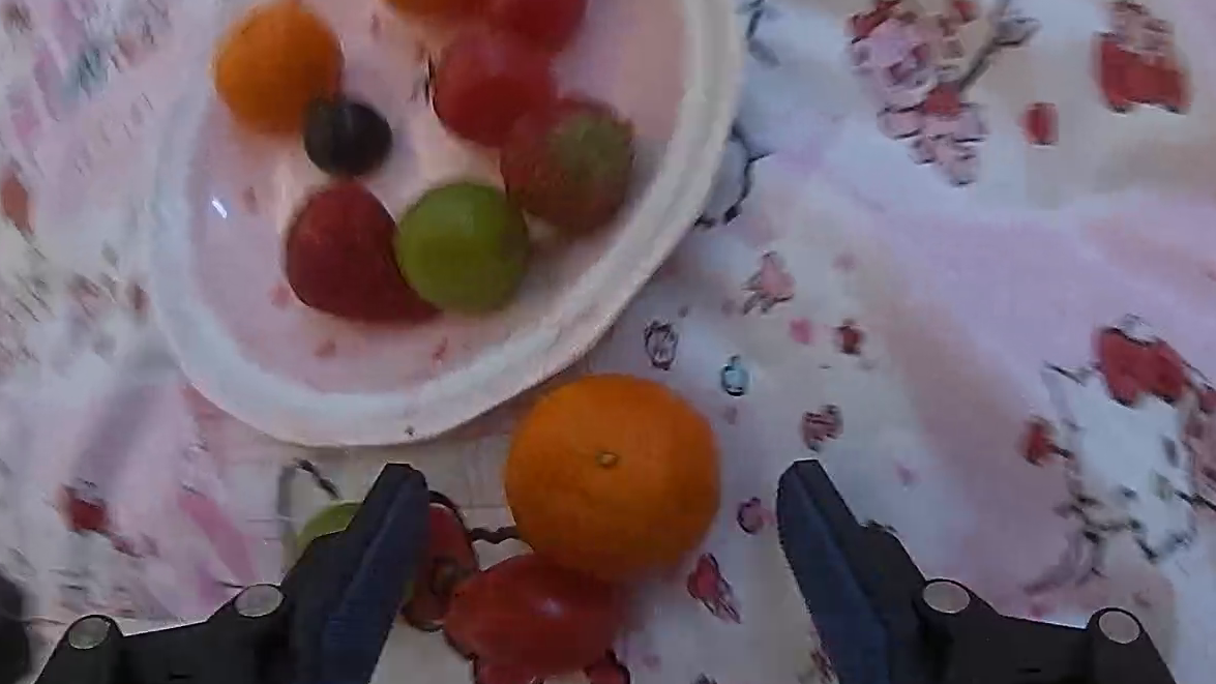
### For my lab report, what is the width of the orange near 614,469?
4.2 cm

### Ranking the orange near 614,469 and the plate near 659,49 by distance from the camera, which comes out farther?
the plate

